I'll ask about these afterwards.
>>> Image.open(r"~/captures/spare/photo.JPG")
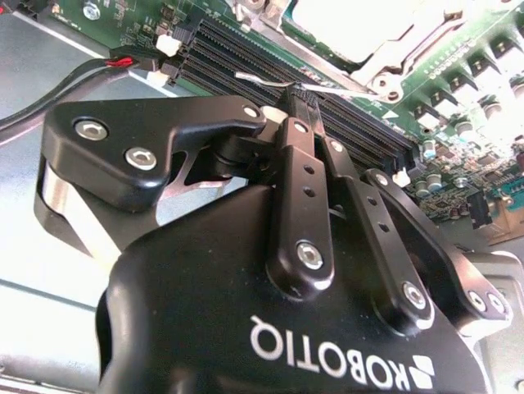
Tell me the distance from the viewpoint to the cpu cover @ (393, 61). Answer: 14.1 cm
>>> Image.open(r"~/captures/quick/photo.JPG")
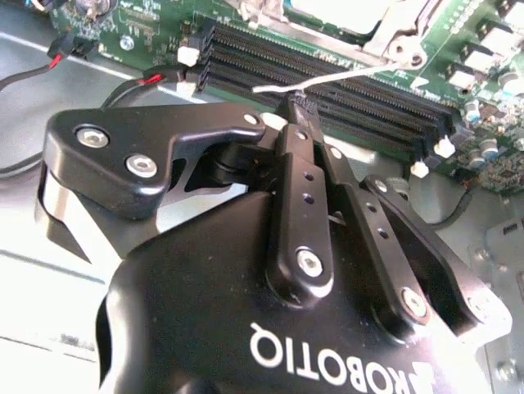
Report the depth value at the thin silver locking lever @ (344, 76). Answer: 16.6 cm
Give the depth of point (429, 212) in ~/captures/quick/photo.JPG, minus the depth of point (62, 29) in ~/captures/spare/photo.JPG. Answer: 3.5 cm
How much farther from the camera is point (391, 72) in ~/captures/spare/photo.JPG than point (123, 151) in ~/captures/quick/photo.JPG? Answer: 7.5 cm
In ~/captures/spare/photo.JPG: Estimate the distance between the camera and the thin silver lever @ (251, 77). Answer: 16.6 cm
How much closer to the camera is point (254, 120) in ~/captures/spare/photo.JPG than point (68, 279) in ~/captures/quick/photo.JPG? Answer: 2.6 cm
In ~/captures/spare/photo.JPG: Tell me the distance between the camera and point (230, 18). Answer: 14.5 cm
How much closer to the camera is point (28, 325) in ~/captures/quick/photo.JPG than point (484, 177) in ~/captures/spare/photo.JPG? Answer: 8.0 cm
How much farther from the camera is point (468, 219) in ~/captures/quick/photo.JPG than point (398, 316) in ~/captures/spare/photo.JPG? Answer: 13.7 cm
